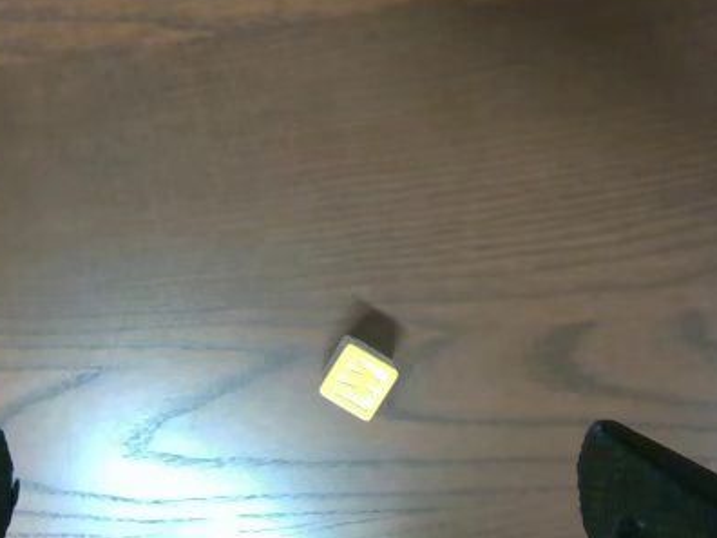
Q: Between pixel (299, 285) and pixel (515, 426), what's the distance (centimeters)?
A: about 14.2 centimeters
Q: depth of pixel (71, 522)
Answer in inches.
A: about 12.7 inches
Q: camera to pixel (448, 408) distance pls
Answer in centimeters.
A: about 33.5 centimeters
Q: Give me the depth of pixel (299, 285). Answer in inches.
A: about 12.8 inches
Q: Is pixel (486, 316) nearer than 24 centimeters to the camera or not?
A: nope
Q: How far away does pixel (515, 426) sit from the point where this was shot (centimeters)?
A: about 33.8 centimeters
